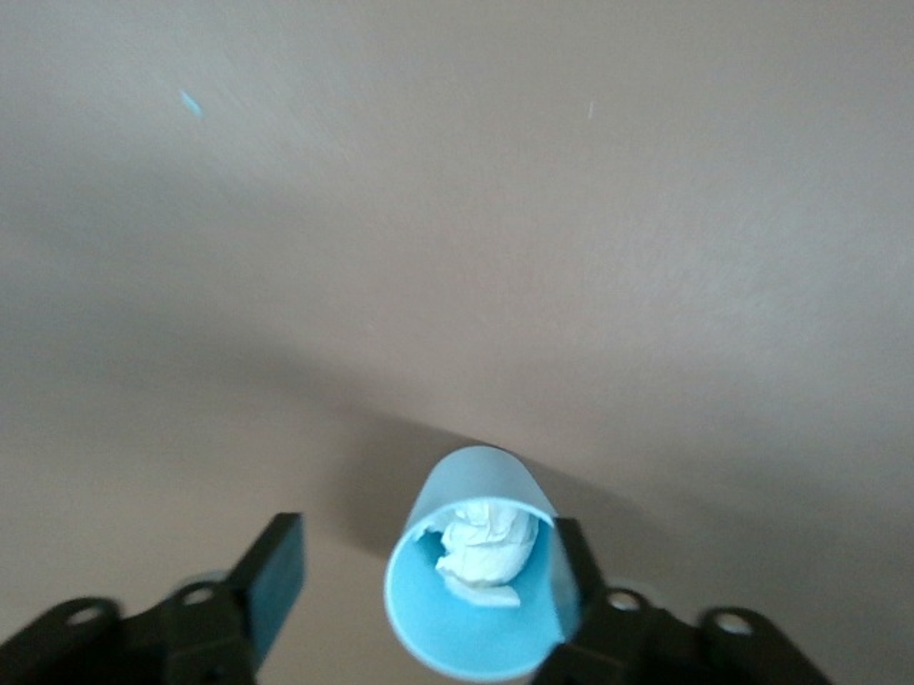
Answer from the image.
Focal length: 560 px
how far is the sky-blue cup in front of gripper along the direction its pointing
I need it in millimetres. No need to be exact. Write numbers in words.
Fifty millimetres.
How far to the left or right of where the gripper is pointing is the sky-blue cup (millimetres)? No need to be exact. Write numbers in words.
Twelve millimetres right.
